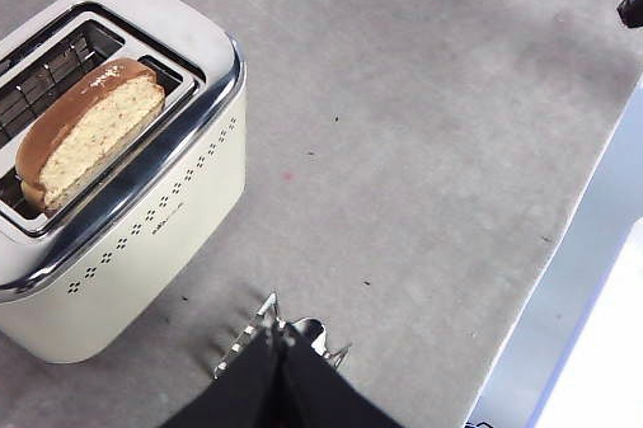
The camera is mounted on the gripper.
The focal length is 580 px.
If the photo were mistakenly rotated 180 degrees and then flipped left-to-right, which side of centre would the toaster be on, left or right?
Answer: left
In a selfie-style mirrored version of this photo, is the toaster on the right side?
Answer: yes
